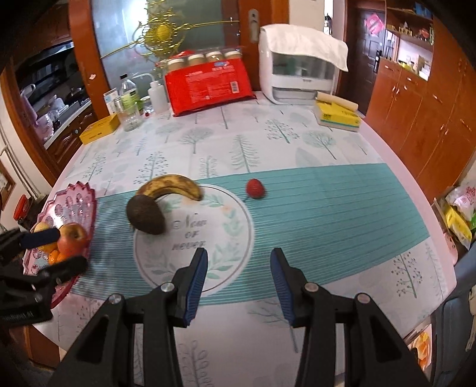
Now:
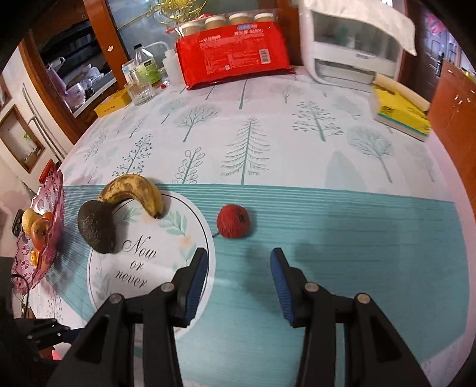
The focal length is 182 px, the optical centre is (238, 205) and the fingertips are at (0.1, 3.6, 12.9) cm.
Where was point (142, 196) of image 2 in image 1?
[185, 186]
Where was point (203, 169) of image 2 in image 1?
[219, 168]
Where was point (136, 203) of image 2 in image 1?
[173, 196]
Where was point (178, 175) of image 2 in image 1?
[201, 173]
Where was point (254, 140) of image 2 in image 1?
[246, 148]
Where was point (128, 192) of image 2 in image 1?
[168, 187]
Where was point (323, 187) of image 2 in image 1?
[297, 167]
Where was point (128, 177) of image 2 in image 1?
[166, 177]
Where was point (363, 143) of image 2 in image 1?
[314, 140]
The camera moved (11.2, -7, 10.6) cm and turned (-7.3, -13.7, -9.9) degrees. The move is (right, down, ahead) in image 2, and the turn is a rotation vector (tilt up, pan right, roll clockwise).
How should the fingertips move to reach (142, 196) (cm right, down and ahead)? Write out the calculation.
Match in image 1: (185, 186)
Lens distortion: too large to triangulate
Depth ≈ 20.5 cm
Right of the camera ≈ -12.0 cm
Down from the camera ≈ -1.1 cm
From the fingertips = (right, down, depth) - fingertips = (-12.0, -1.1, 20.5) - (0.1, 3.6, 12.9) = (-12.1, -4.7, 7.6) cm
Between the fingers? no
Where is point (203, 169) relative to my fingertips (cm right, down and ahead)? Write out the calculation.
Match in image 1: (219, 168)
Lens distortion: small
Without the rotation = (219, 168) rotated by (7.3, 13.7, 9.9) degrees = (272, 144)
Parallax in x = 272 - 203 = 69 px
Pixels from centre = 272 - 238 = 34 px
Depth = (focal length · move right - pixels from centre · move ahead) / parallax = (182 · 11.2 - 34 · 10.6) / 69 = (2038.4 - 360.4) / 69 = 1678 / 69 = 24.3 cm
Right of the camera ≈ -4.9 cm
Down from the camera ≈ -4.9 cm
From the fingertips = (right, down, depth) - fingertips = (-4.9, -4.9, 24.3) - (0.1, 3.6, 12.9) = (-5.0, -8.5, 11.4) cm
Between the fingers? no
